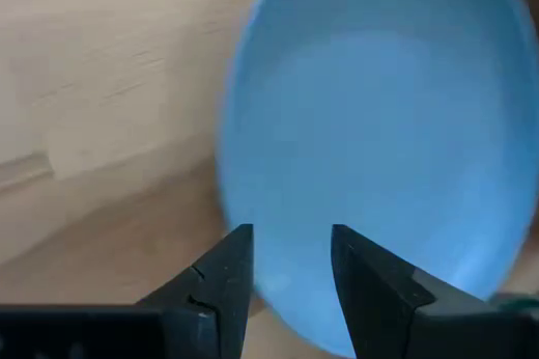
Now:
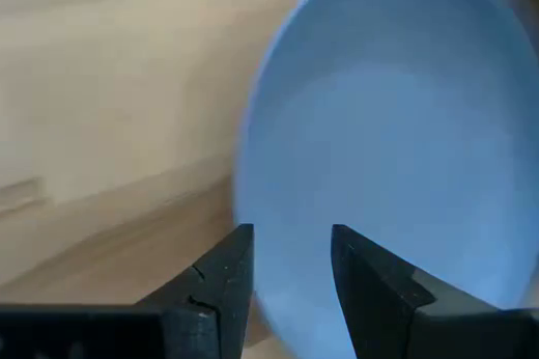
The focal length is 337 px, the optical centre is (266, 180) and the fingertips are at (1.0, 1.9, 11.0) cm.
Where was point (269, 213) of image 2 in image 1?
[257, 192]
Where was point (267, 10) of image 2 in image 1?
out of view
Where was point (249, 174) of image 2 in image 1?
[234, 151]
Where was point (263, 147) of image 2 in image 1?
[248, 124]
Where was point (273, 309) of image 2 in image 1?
[269, 288]
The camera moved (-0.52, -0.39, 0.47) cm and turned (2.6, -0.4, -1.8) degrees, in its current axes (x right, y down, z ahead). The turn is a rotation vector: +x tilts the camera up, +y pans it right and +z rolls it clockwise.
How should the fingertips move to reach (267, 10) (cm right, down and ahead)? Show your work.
In image 1: out of view, so can't triangulate
Depth by eye ~ 14.9 cm
Right of the camera = (x - centre x) * depth / focal length = (267 - 266) * 14.9 / 337 = 0.0 cm
Down from the camera = (y - centre y) * depth / focal length = (10 - 180) * 14.9 / 337 = -7.5 cm
From the fingertips = (right, down, depth) - fingertips = (0.0, -7.5, 14.9) - (1.0, 1.9, 11.0) = (-1.0, -9.4, 3.9) cm
Would closing now pinch that exact spot? no
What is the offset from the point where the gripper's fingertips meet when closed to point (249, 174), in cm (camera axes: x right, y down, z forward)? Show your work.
In image 1: (234, 151)
Lens distortion: small
With the camera's turn undone = (234, 151) rotated by (-2.6, 0.4, 1.8) degrees = (237, 165)
Shift in x = 237 - 249 = -12 px
Pixels from centre = 237 - 266 = -29 px
Depth = (focal length * move right - pixels from centre * move ahead) / shift = (337 * (-0.52) - (-29) * 0.47) / (-12) = (-175.24 - (-13.63)) / (-12) = -161.61 / (-12) = 13.5 cm
Right of the camera = (x - centre x) * depth / focal length = (249 - 266) * 13.5 / 337 = -0.7 cm
Down from the camera = (y - centre y) * depth / focal length = (174 - 180) * 13.5 / 337 = -0.2 cm
From the fingertips = (right, down, depth) - fingertips = (-0.7, -0.2, 13.5) - (1.0, 1.9, 11.0) = (-1.7, -2.1, 2.5) cm
Would closing now pinch that exact spot? no
